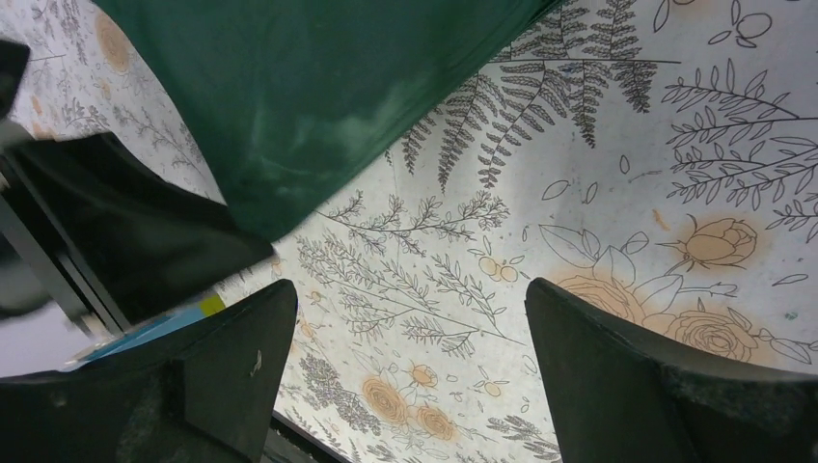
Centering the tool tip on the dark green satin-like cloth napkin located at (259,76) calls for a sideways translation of 7.9cm to the left.
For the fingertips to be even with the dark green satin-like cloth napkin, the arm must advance 11.9cm.
